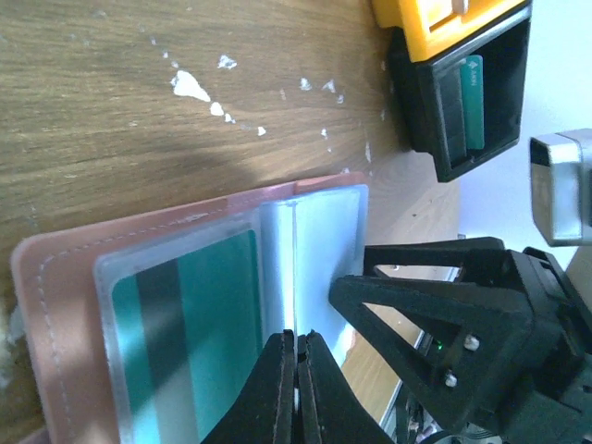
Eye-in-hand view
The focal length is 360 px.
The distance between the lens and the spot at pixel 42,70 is 7.2 cm.
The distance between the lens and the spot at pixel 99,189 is 8.4 cm.
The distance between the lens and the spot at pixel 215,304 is 11.5 cm.
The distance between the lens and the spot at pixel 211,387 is 11.7 cm.
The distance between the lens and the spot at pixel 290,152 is 15.1 cm.
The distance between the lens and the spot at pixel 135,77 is 8.9 cm.
